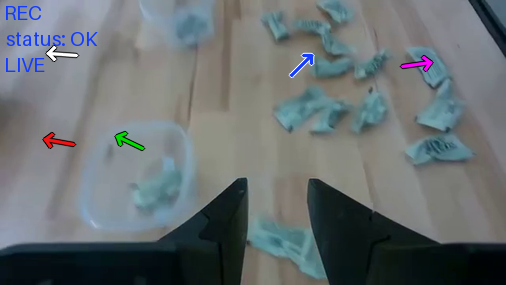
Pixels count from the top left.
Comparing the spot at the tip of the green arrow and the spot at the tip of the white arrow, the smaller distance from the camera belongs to the spot at the tip of the green arrow.
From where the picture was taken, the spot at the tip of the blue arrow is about 0.310 m away.
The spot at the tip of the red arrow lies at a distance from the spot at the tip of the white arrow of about 0.143 m.
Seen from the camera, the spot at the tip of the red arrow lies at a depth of 0.277 m.
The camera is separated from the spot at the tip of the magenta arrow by 0.283 m.
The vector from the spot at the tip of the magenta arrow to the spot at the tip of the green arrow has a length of 0.354 m.
